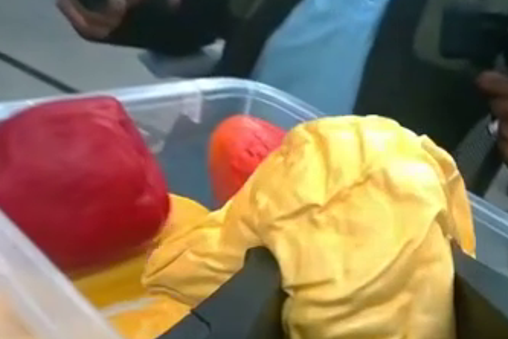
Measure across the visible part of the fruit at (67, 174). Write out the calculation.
Actual size: about 6.0 cm
Opposite edges: (30, 108), (115, 260)
Size in the image = sqrt((115 - 30)^2 + (260 - 108)^2) = 174 px
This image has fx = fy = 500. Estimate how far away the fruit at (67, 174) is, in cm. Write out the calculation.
Distance = focal length * actual size / size in the image = 500 * 6.0 / 174 = 17.2 cm
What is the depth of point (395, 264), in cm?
8.7
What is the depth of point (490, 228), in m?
0.229
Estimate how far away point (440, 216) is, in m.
0.094
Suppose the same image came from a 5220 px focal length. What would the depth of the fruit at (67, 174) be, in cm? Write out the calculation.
Distance = focal length * actual size / size in the image = 5220 * 6.0 / 174 = 180.0 cm
